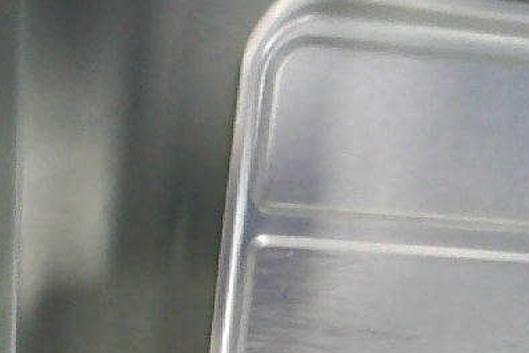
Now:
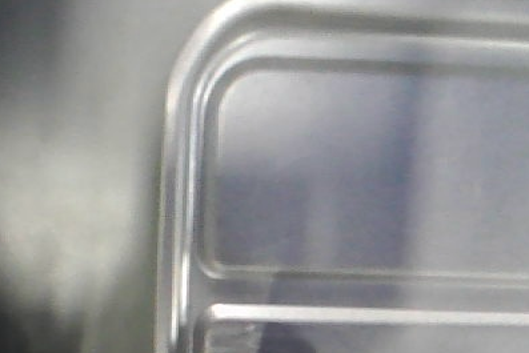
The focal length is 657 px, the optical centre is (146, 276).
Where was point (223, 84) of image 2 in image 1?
[279, 55]
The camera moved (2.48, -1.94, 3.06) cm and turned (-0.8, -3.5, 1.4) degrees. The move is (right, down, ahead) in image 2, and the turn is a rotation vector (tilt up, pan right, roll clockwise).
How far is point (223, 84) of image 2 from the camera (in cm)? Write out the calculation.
In image 1: (279, 55)
Lens distortion: small
Corrected for the turn = (279, 55) rotated by (0.8, 3.5, -1.4) degrees = (316, 38)
Shift in x = 316 - 223 = 93 px
Pixels from centre = 316 - 146 = 170 px
Depth = (focal length * move right - pixels from centre * move ahead) / shift = (657 * 2.48 - 170 * 3.06) / 93 = (1629.36 - 520.2) / 93 = 1109.16 / 93 = 11.9 cm
